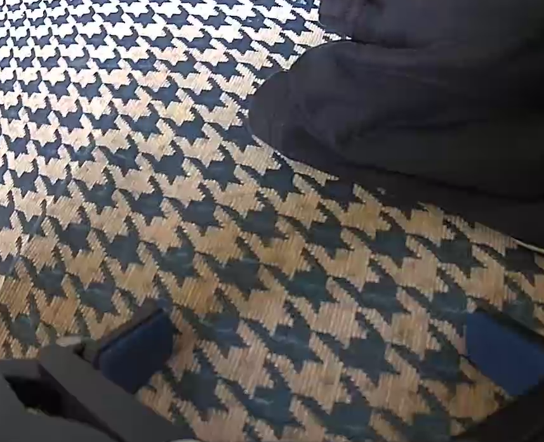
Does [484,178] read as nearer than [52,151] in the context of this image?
Yes

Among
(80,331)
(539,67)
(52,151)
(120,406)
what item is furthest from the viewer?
(52,151)

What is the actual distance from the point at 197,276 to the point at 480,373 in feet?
0.33

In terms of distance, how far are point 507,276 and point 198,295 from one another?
10.8cm

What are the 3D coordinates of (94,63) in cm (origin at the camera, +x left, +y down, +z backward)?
(10.6, -9.0, -25.4)

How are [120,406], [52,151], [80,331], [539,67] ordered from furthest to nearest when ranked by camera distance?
1. [52,151]
2. [80,331]
3. [539,67]
4. [120,406]

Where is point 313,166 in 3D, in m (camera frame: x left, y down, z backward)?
(-0.016, -0.021, -0.185)

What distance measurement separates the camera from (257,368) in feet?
0.47

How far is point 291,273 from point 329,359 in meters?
0.03

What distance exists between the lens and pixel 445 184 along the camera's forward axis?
155 millimetres

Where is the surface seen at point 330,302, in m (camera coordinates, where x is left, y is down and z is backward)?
(-0.019, 0.027, -0.154)

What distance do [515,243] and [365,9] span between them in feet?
0.34

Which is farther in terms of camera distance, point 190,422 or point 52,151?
point 52,151

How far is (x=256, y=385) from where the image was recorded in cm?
14.0

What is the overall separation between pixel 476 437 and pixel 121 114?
0.21m

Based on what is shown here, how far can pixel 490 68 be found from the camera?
13.0 centimetres

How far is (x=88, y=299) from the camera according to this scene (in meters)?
0.16

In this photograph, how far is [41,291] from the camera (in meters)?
0.17

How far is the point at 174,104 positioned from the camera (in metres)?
0.22

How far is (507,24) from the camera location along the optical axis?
125 millimetres

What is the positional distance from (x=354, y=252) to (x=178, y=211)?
70 millimetres

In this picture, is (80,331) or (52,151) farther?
(52,151)

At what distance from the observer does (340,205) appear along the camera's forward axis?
6.99 inches
